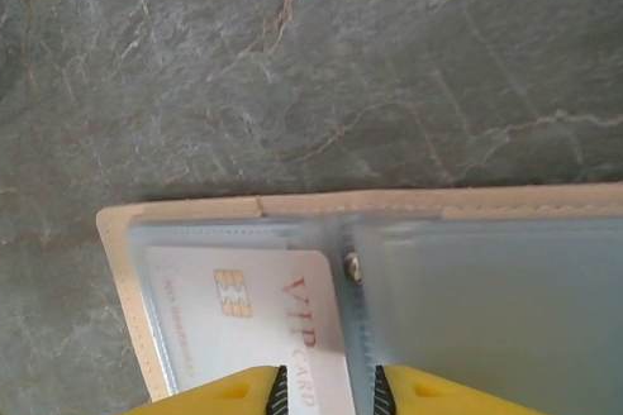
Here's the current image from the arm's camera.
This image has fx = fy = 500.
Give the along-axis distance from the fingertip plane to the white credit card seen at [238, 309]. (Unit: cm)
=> 2.2 cm.
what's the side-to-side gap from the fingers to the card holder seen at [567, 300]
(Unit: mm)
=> 39 mm to the right, approximately.
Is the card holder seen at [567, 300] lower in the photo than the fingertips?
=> No.
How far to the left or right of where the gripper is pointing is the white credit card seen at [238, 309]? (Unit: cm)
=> Maybe 2.1 cm to the left.
